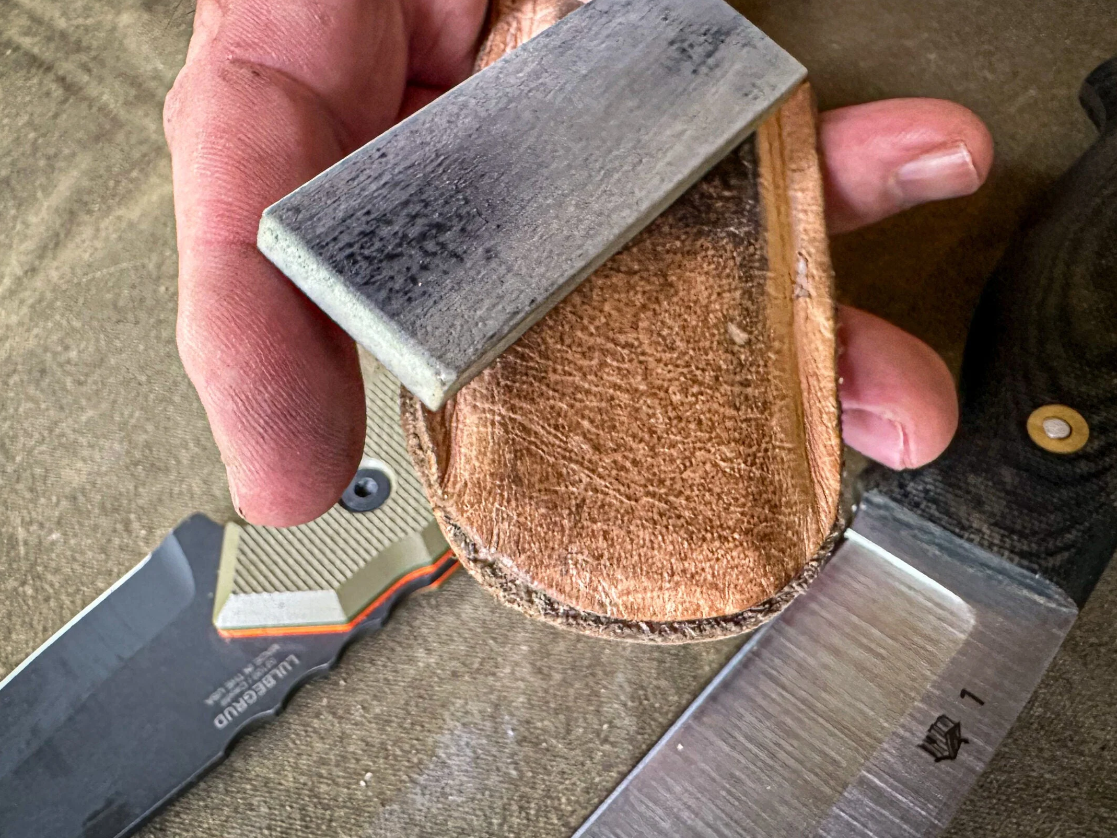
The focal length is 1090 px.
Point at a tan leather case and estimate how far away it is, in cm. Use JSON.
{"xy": [660, 405], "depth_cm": 15.0}
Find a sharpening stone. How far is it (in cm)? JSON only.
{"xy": [526, 174], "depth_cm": 15.2}
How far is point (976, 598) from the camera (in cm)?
19.3
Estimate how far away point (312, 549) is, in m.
0.205
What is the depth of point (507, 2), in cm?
20.5
